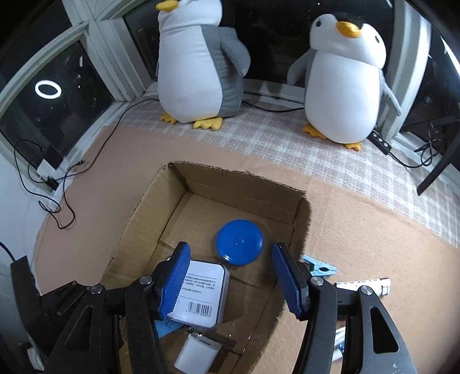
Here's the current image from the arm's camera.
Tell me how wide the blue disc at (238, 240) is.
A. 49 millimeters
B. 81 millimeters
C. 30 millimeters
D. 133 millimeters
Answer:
A
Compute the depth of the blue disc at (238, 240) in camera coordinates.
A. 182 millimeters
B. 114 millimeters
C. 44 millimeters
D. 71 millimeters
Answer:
A
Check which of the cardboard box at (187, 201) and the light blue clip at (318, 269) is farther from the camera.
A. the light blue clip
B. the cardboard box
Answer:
B
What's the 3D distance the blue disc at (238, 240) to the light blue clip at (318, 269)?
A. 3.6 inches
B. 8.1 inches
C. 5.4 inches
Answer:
A
